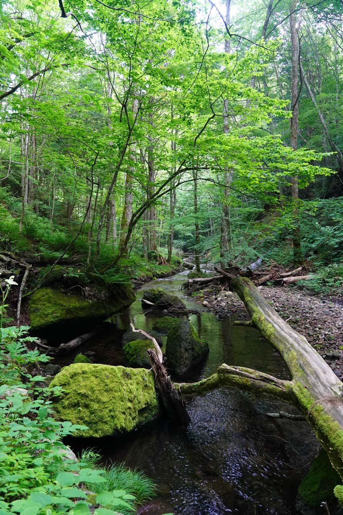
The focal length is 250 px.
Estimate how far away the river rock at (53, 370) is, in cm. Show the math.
Edges: (44, 369), (61, 369)
Physical size ≈ 33.8 cm
Apparent size = 61 - 44 = 17 px
Depth = focal length * physical size / apparent size = 250 * 33.8 / 17 = 497.1 cm
